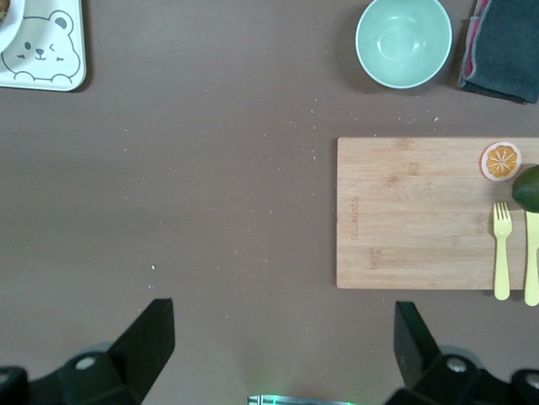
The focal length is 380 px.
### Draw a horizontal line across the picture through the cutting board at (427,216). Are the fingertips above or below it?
Below.

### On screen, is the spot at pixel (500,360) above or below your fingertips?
Below.

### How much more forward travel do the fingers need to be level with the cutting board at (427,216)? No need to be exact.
39 cm.

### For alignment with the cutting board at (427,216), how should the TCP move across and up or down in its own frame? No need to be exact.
Right 18 cm, down 5 cm.

